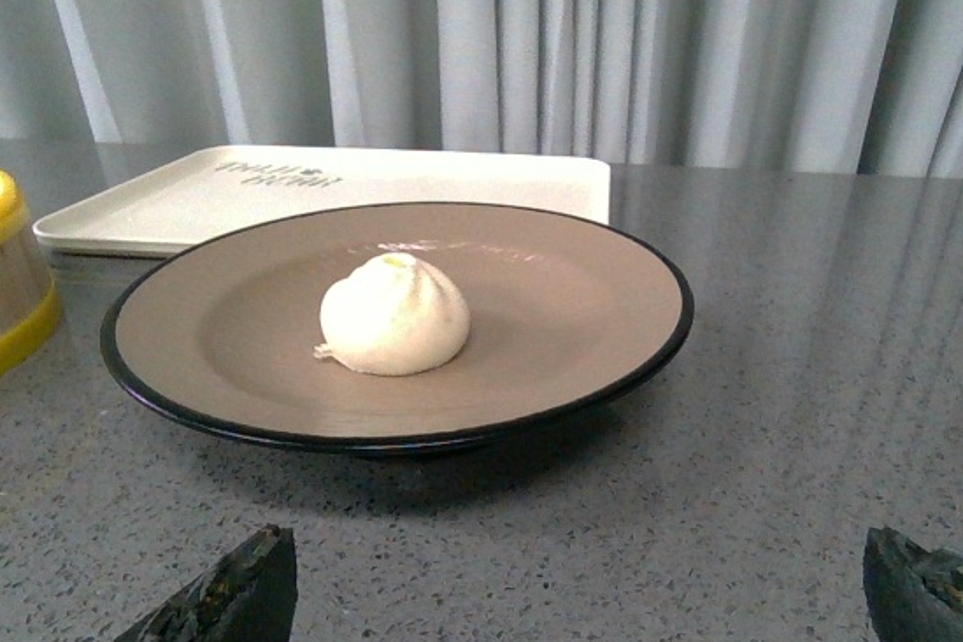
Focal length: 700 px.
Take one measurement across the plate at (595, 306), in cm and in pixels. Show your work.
True size ≈ 20.9 cm
Opposite edges: (104, 328), (690, 328)
Size in pixels = 690 - 104 = 586 px
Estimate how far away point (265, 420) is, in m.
0.208
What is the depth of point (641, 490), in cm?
24.4
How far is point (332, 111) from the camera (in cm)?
69.9
